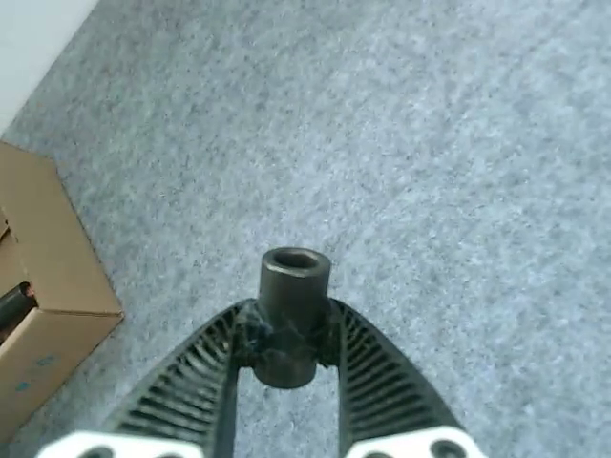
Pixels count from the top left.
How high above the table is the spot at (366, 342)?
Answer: 84 mm
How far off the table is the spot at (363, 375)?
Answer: 93 mm
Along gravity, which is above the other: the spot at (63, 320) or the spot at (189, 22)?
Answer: the spot at (63, 320)
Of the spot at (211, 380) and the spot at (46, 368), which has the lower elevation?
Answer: the spot at (46, 368)
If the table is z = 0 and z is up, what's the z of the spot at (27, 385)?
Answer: 22 mm
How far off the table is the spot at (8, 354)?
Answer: 48 mm
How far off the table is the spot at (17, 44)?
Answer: 29 mm
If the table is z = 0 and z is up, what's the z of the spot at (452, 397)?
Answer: 0 mm
